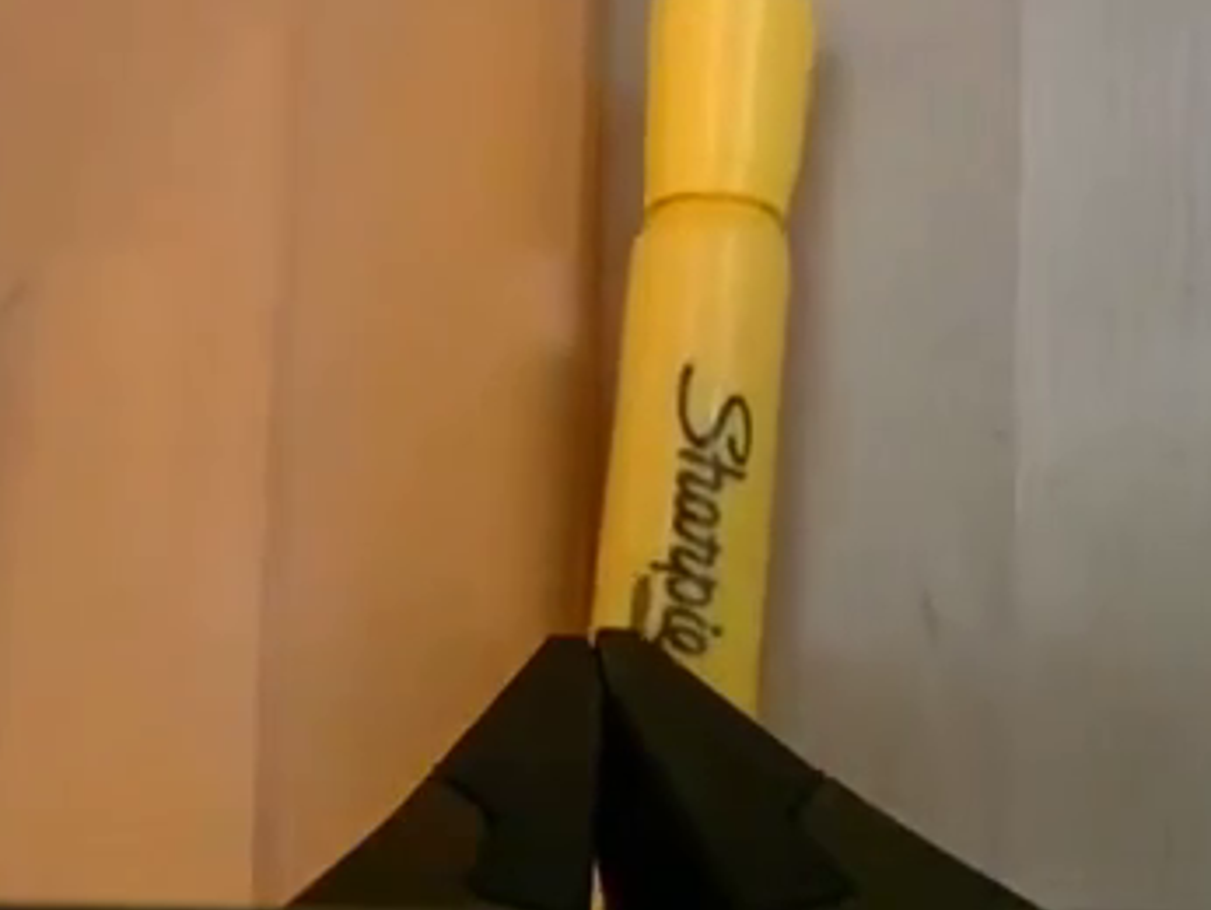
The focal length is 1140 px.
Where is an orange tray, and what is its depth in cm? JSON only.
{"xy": [236, 278], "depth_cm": 16.1}
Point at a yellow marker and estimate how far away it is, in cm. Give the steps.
Pixel: (694, 523)
Edges: (628, 317), (781, 331)
Span in the image = sqrt((781 - 628)^2 + (331 - 317)^2) = 154 px
True span ≈ 1.6 cm
Distance from the camera = focal length * true span / span in the image = 1140 * 1.6 / 154 = 11.8 cm
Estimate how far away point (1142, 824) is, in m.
0.105
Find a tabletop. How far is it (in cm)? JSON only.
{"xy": [1177, 383], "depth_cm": 10.8}
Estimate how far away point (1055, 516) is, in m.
0.112
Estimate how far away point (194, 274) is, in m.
0.165
